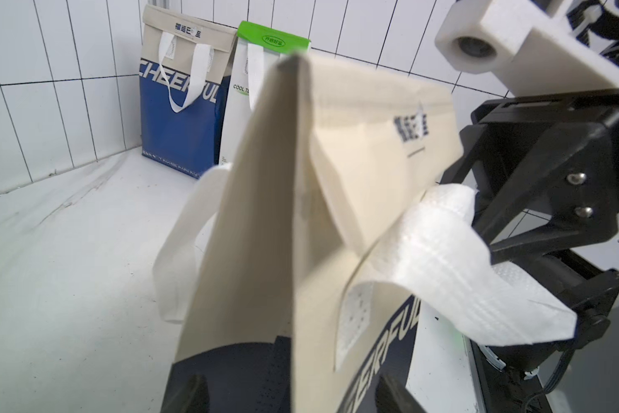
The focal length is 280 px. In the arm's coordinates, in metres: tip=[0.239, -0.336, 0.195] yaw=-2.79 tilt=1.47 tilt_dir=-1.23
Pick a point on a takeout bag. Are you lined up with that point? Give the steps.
Takeout bag: at (351, 141)
Where the gripper would land if it went straight down: (281, 384)
Offset right in the image ~ 0.001 m
Offset up in the image ~ 0.003 m
Image right, in the arm's axes = (cos(yaw), sin(yaw)) = (cos(-2.79), sin(-2.79)) = (-0.939, -0.344)
Image up, in the arm's axes = (-sin(yaw), cos(yaw)) = (0.344, -0.939)
Move = offset right * image right + offset up * image up = 0.001 * (-0.939, -0.344) + 0.003 * (0.344, -0.939) = (0.000, -0.003) m
Goal = tip + move = (0.239, -0.336) + (0.000, -0.003) = (0.239, -0.339) m
Distance to move = sqrt(0.000**2 + (-0.003)**2) = 0.003 m
Lined up (within 0.02 m)? 0.003 < 0.02, so yes
